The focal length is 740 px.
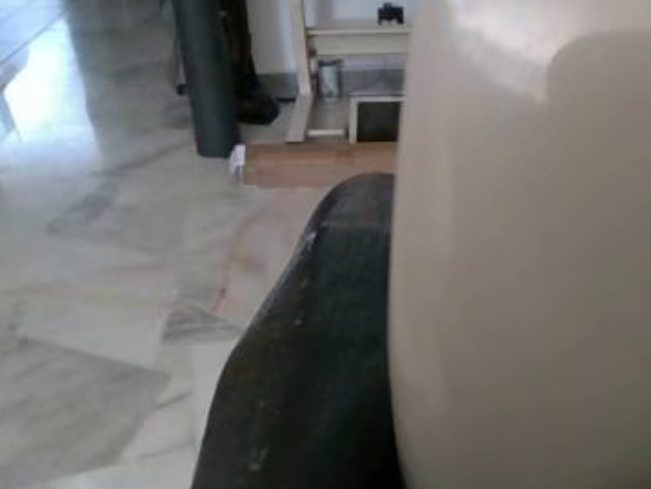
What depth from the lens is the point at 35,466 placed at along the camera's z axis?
3.808ft

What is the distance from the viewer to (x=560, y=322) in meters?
0.06

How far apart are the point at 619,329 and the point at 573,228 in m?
0.01

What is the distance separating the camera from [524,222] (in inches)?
2.18

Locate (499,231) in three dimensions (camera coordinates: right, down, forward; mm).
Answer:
(14, -1, 57)

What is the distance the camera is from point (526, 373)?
2.52 inches

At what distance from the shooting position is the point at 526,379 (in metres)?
0.06

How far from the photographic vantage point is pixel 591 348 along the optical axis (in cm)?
6.0

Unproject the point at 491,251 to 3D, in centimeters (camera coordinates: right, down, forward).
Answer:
(1.3, 0.1, 5.8)

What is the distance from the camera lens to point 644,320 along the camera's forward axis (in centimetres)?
5.8

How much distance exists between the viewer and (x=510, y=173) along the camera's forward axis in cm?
5.4

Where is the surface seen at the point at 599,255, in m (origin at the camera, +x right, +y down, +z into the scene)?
(0.021, 0.001, 0.056)

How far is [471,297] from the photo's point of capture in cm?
6.2
